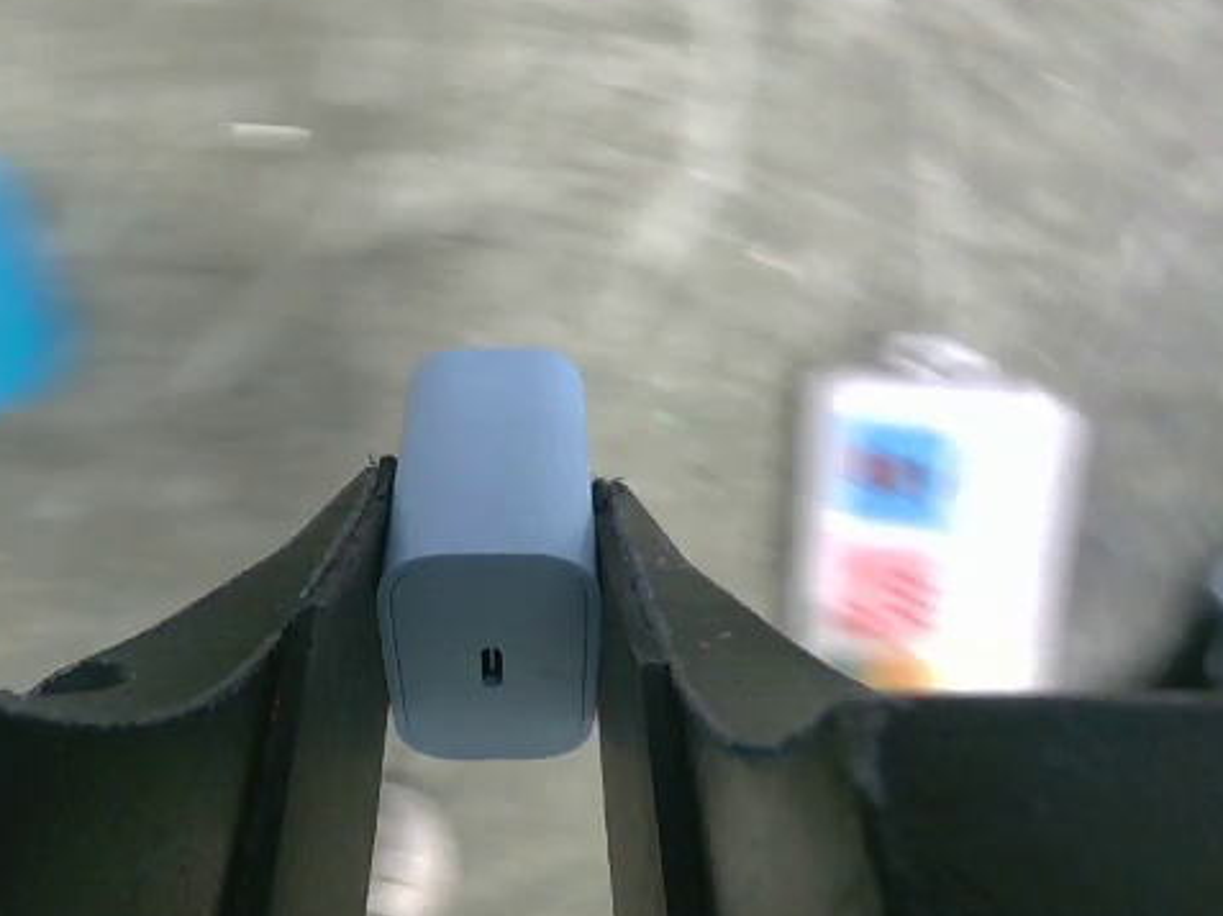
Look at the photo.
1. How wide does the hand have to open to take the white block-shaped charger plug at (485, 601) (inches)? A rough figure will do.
about 1 inch
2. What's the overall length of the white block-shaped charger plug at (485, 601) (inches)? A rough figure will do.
about 2 inches
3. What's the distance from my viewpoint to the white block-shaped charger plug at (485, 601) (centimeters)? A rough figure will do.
about 12 centimeters
